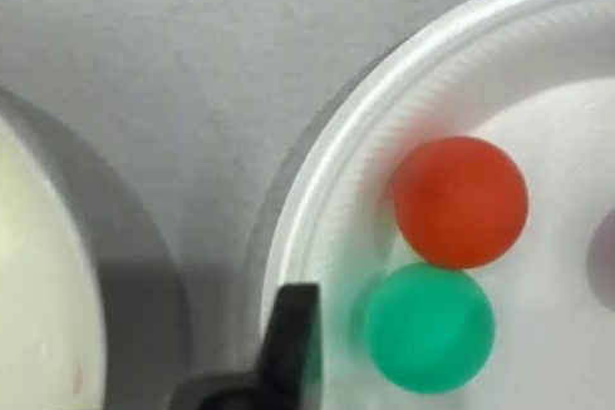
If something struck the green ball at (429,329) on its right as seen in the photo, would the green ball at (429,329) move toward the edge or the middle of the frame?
the middle
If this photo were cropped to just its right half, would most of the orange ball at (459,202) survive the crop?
yes
